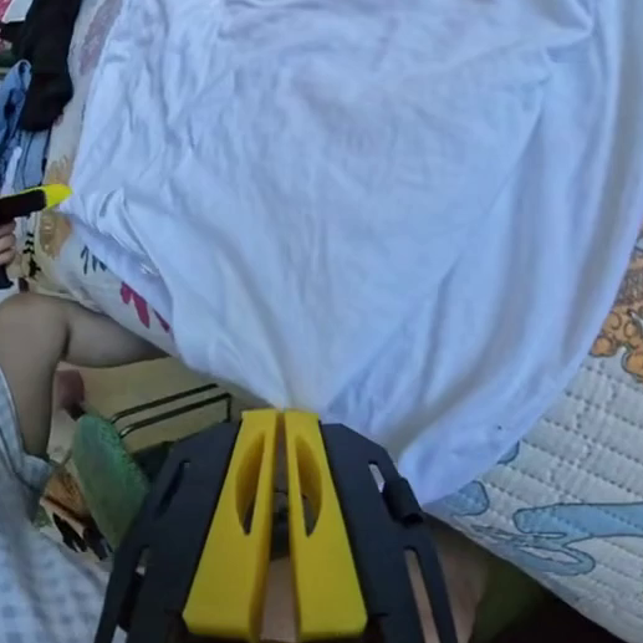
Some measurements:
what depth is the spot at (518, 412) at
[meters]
0.122m.
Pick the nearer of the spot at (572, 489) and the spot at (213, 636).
The spot at (213, 636).
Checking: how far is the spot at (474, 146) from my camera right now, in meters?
0.120m.
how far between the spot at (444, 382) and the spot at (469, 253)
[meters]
0.052m.
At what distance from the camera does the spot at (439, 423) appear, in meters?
0.133m.
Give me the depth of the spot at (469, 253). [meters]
0.134m.
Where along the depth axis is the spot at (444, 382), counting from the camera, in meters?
0.138m.
